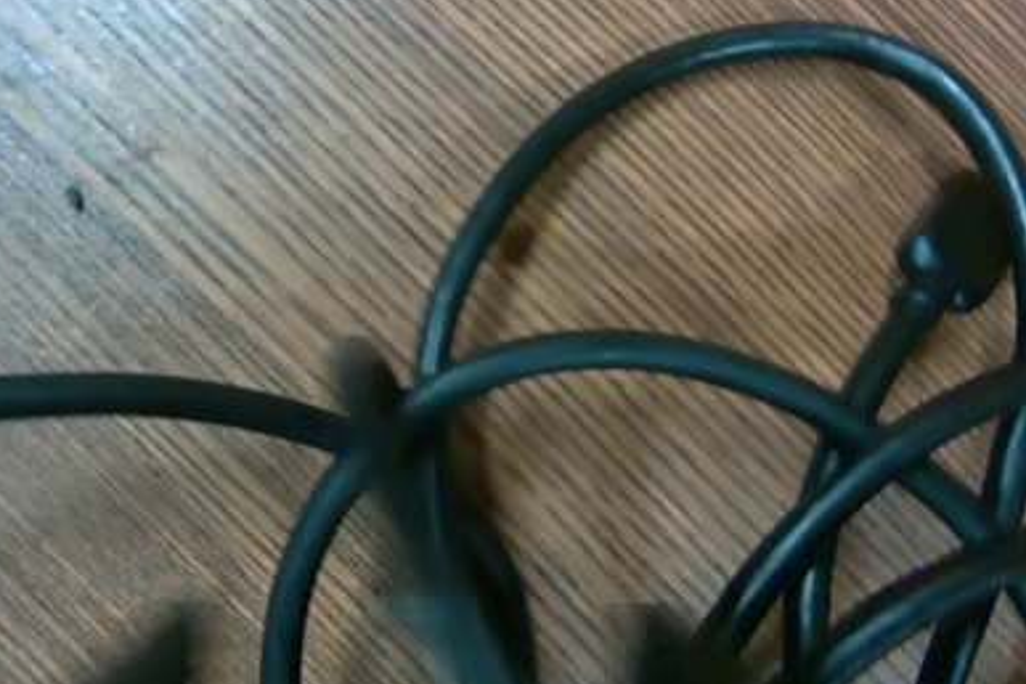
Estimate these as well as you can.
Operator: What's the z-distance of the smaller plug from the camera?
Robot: 13.6 cm
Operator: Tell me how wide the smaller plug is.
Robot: 1.8 cm
